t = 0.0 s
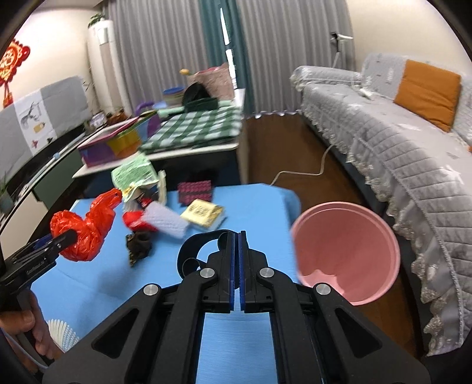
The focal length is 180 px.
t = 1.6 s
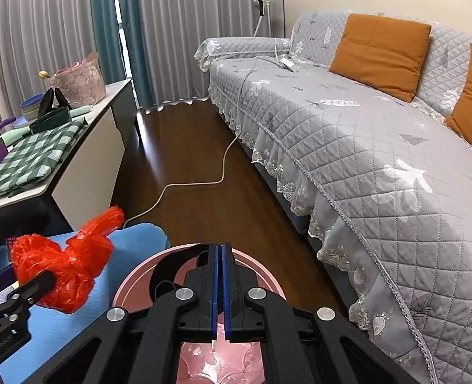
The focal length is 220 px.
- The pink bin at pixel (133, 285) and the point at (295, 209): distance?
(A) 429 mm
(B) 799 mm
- (A) 429 mm
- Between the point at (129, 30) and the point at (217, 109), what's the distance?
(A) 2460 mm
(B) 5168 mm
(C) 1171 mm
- (C) 1171 mm
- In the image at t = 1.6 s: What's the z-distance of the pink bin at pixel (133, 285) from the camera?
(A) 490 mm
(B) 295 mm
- (B) 295 mm
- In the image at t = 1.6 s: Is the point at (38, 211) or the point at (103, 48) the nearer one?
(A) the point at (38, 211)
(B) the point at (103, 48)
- (A) the point at (38, 211)
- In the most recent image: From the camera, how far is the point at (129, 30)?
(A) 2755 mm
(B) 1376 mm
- (B) 1376 mm
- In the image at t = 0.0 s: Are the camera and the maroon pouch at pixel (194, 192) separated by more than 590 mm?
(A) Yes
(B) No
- (B) No
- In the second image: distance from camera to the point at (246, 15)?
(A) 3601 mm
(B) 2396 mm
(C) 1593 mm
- (C) 1593 mm
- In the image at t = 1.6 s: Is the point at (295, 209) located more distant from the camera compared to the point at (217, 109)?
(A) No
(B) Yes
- (A) No
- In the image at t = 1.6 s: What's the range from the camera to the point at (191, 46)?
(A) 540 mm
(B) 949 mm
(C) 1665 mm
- (C) 1665 mm
